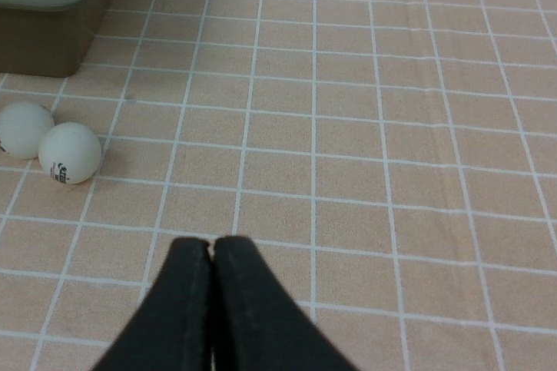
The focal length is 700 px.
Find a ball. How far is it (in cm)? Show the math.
Location: (69, 146)
Edge pixels: (49, 174), (92, 131)
Span in the image = sqrt((92 - 49)^2 + (174 - 131)^2) = 61 px
Real span ≈ 3.8 cm
Distance from the camera = focal length * real span / span in the image = 700 * 3.8 / 61 = 43.6 cm
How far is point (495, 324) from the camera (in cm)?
37.9
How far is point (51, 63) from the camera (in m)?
0.527
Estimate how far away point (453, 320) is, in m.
0.381
